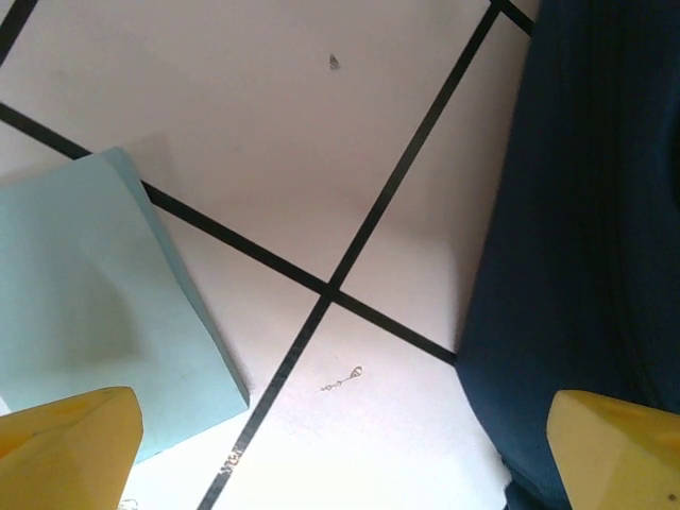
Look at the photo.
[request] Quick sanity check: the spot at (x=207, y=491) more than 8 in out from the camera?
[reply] No
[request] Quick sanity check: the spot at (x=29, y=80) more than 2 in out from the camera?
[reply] Yes
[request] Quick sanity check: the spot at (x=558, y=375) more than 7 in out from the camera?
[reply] No
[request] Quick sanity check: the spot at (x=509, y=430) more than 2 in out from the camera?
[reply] Yes
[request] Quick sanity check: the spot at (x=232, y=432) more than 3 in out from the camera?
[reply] Yes
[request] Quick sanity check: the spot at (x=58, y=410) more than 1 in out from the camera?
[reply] Yes
